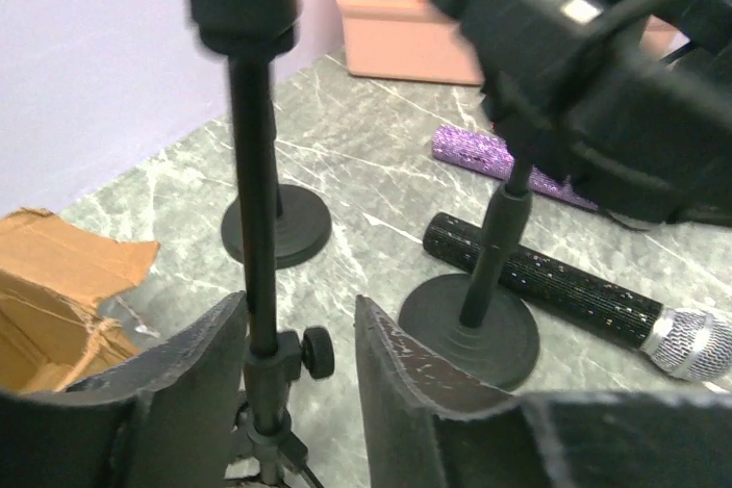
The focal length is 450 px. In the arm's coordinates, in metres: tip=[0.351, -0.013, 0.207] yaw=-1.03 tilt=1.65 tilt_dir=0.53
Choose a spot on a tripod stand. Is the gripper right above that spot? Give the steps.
Tripod stand: at (267, 444)
Where the gripper would land: (334, 486)
Offset right in the image ≈ -0.028 m
Offset up in the image ≈ -0.006 m (as if seen from straight overhead; perspective puts the point's pixel above the landing spot)
Image right, in the arm's axes = (cos(yaw), sin(yaw)) = (cos(-1.03), sin(-1.03)) = (0.515, -0.857)
Image up, in the arm's axes = (-sin(yaw), cos(yaw)) = (0.857, 0.515)
Move = offset right × image right + offset up × image up = -0.028 × (0.515, -0.857) + (-0.006) × (0.857, 0.515) = (-0.020, 0.021) m
Target = tip + move = (0.351, -0.013) + (-0.020, 0.021) = (0.331, 0.008) m
Length of the move = √((-0.020)² + 0.021²) = 0.029 m
Lined up (within 0.02 m)? 0.029 ≥ 0.02, so no
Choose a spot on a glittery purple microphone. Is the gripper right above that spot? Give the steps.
Glittery purple microphone: at (469, 150)
Where the gripper would land: (334, 486)
Offset right in the image ≈ 0.152 m
Offset up in the image ≈ 0.327 m
Image right, in the arm's axes = (cos(yaw), sin(yaw)) = (cos(-1.03), sin(-1.03)) = (0.515, -0.857)
Image up, in the arm's axes = (-sin(yaw), cos(yaw)) = (0.857, 0.515)
Move = offset right × image right + offset up × image up = 0.152 × (0.515, -0.857) + 0.327 × (0.857, 0.515) = (0.359, 0.038) m
Target = tip + move = (0.351, -0.013) + (0.359, 0.038) = (0.710, 0.025) m
Length of the move = √(0.359² + 0.038²) = 0.361 m
Lined up (within 0.02 m)? 0.361 ≥ 0.02, so no
